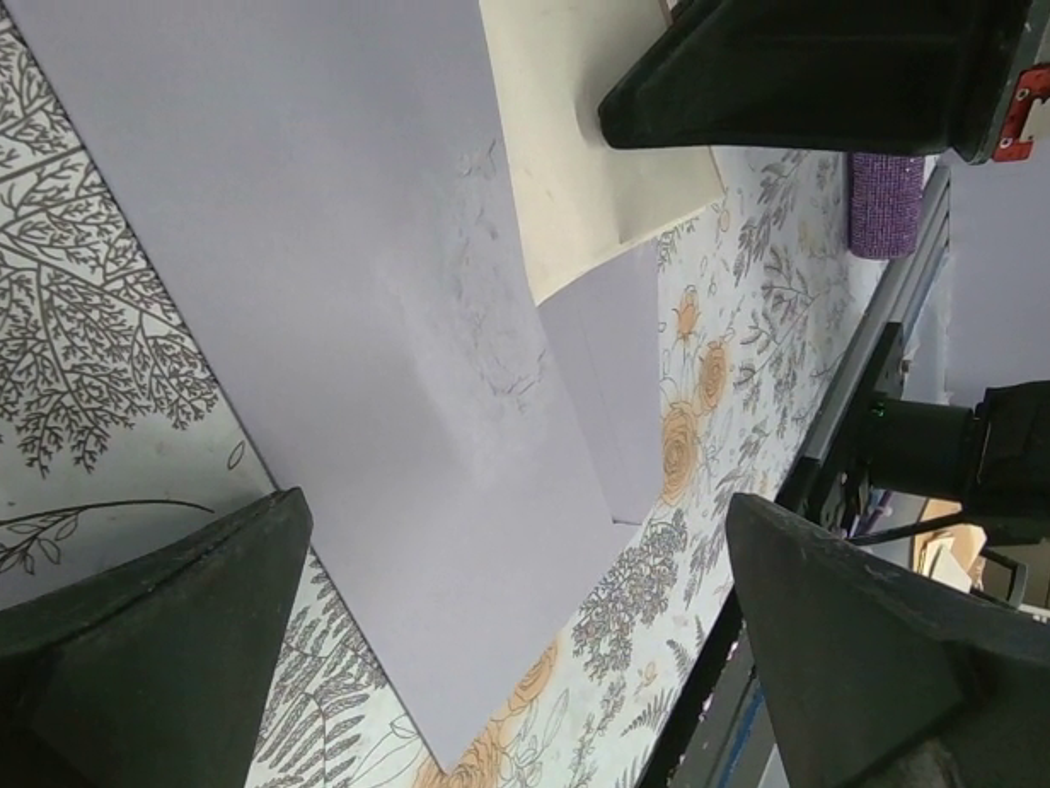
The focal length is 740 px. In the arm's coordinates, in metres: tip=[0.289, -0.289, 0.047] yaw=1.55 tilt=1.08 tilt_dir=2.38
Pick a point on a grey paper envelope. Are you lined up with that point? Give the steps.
Grey paper envelope: at (287, 120)
Where the gripper would land, going straight down: (383, 481)
Offset right in the picture ≈ -0.024 m
Offset up in the picture ≈ 0.076 m
Picture right, in the arm's axes = (cos(yaw), sin(yaw)) = (cos(1.55), sin(1.55)) = (0.021, 1.000)
Picture up, in the arm's axes = (-sin(yaw), cos(yaw)) = (-1.000, 0.021)
Move = offset right × picture right + offset up × picture up = -0.024 × (0.021, 1.000) + 0.076 × (-1.000, 0.021) = (-0.077, -0.022) m
Goal = tip + move = (0.289, -0.289) + (-0.077, -0.022) = (0.212, -0.311) m
Length of the move = √((-0.077)² + (-0.022)²) = 0.080 m
Lined up (within 0.02 m)? 0.080 ≥ 0.02, so no
